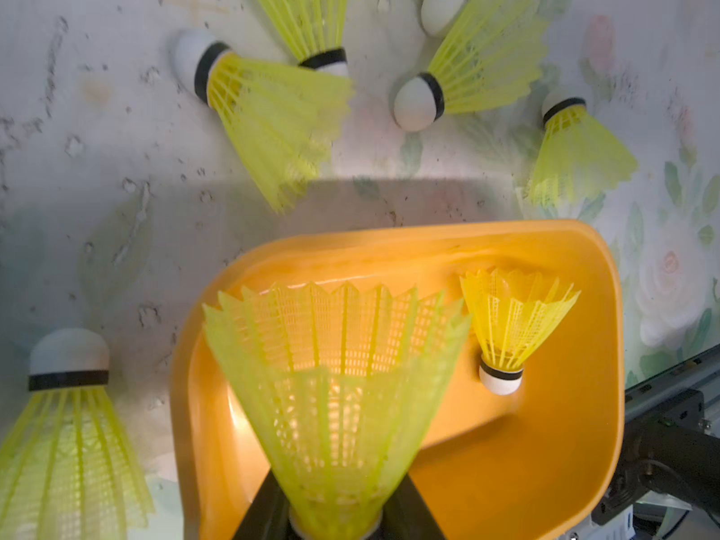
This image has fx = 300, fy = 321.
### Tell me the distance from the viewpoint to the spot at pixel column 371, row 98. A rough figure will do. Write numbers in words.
Twenty centimetres.

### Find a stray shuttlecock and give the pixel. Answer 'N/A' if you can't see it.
column 67, row 421

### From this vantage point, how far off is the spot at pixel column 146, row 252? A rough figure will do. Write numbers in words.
Fourteen centimetres.

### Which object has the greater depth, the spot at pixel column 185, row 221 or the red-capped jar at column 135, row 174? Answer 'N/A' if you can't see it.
N/A

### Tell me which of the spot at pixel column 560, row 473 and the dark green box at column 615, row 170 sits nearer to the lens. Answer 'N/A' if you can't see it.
N/A

